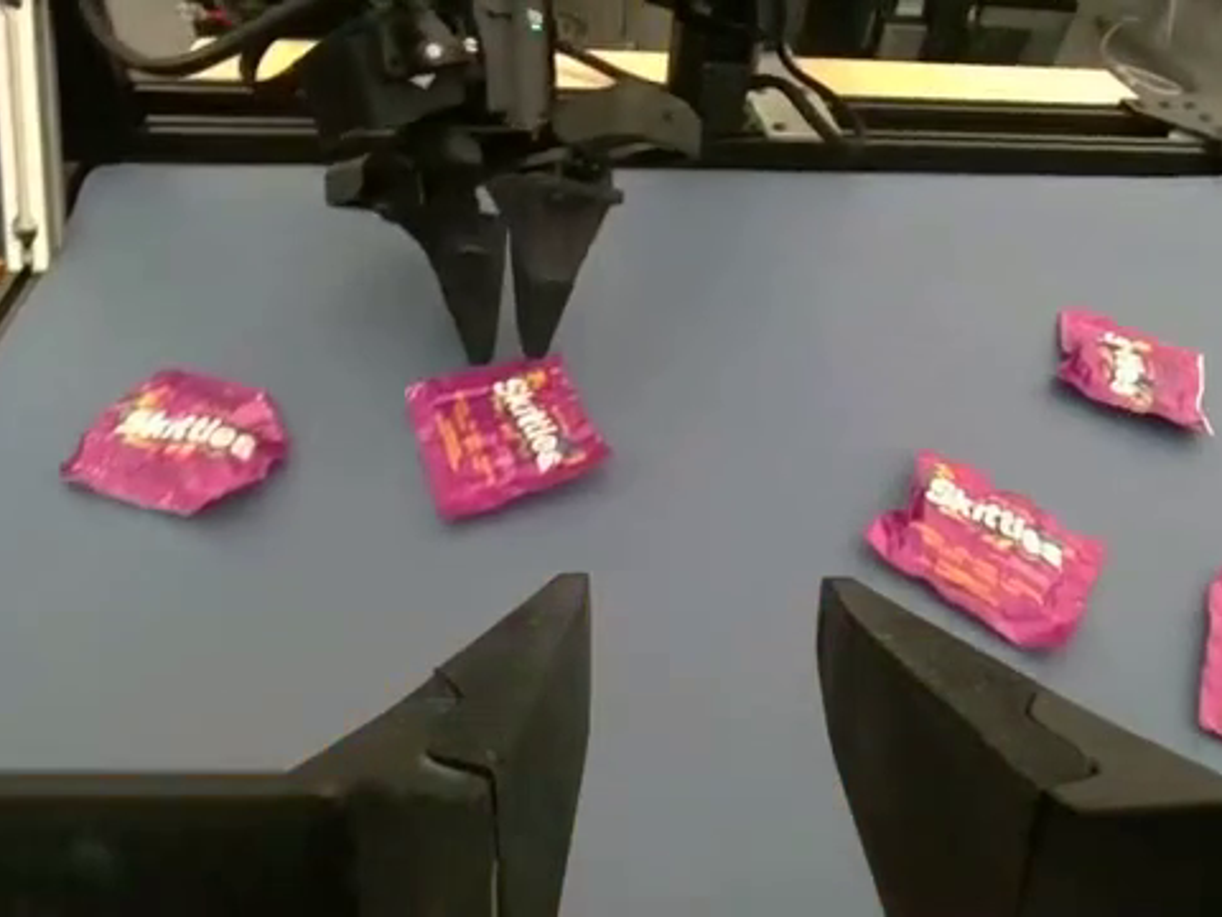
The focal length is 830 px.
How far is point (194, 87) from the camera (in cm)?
50.8
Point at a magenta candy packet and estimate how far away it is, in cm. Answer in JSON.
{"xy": [507, 436], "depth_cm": 34.5}
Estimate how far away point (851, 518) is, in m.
0.336
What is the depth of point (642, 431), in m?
0.360
